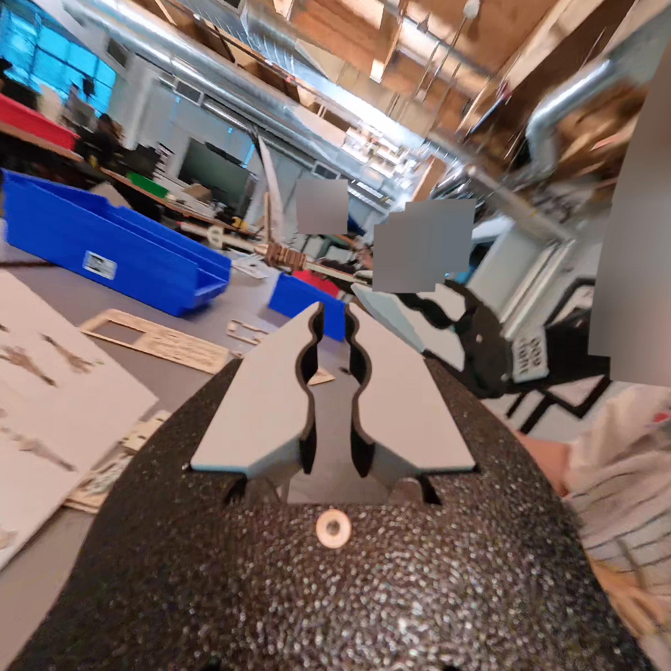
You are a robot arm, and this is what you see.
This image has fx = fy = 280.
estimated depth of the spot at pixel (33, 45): 4745 mm
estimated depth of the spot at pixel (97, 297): 414 mm
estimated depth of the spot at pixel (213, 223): 3668 mm
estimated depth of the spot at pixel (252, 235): 4648 mm
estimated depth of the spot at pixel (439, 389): 85 mm
